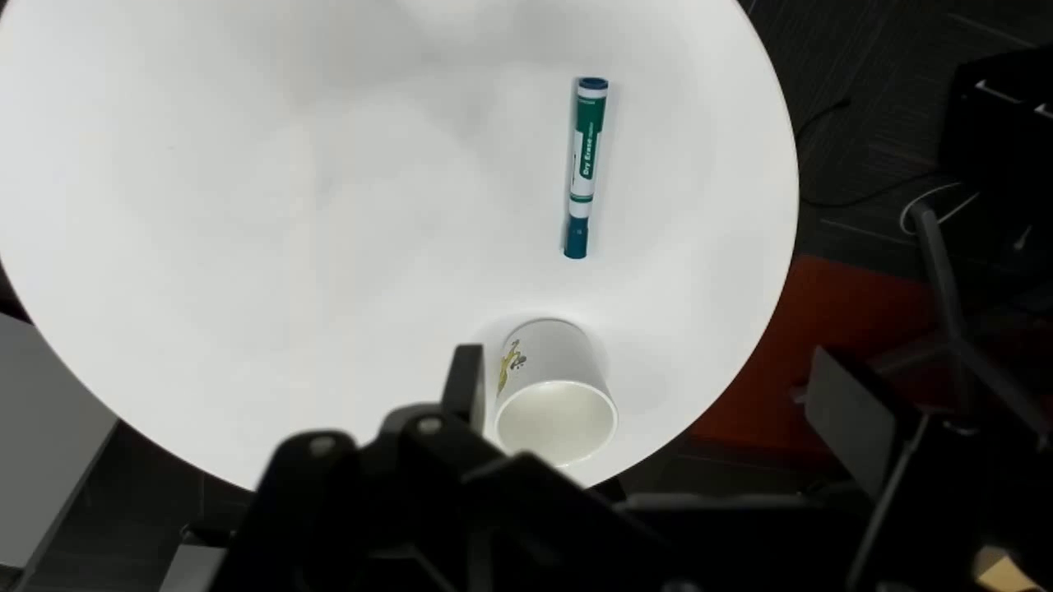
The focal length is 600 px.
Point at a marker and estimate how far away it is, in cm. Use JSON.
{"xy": [590, 108], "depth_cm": 38.4}
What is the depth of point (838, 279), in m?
1.54
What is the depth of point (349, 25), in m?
0.37
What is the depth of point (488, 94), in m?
0.40
